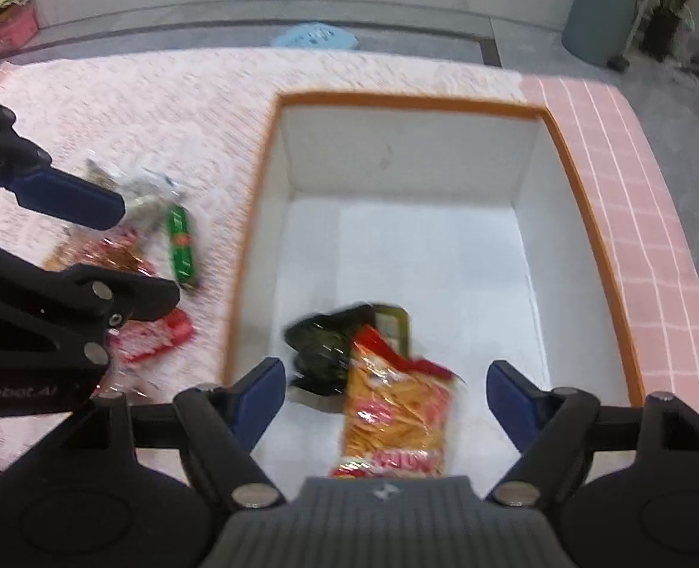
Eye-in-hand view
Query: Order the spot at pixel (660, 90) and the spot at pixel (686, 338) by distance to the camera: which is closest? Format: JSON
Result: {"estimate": "spot at pixel (686, 338)"}
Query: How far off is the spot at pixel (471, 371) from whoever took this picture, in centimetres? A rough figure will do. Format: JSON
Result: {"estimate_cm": 32}
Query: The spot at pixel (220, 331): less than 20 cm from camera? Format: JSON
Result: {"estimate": false}
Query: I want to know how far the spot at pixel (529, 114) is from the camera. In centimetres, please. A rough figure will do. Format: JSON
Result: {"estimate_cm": 31}
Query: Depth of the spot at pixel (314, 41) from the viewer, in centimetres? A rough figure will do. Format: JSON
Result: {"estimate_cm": 103}
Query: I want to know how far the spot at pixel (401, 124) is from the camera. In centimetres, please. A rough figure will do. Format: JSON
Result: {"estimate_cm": 33}
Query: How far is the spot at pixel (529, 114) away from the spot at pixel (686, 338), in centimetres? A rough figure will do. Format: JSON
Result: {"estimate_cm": 25}
